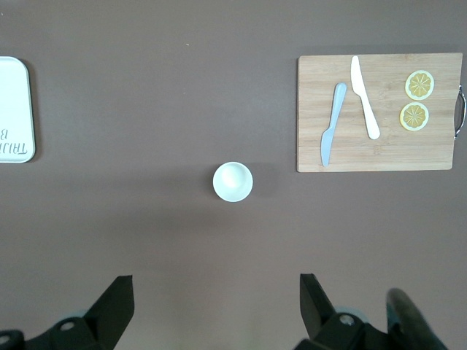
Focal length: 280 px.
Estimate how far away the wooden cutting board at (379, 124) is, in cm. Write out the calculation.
Physical size ≈ 24.3 cm
Edge pixels: (378, 54), (380, 170)
Apparent size = √((380 - 378)² + (170 - 54)²) = 116 px
Depth = focal length · physical size / apparent size = 280 · 24.3 / 116 = 58.7 cm
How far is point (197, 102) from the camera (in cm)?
60.1
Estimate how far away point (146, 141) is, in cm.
61.2
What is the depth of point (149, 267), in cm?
65.0
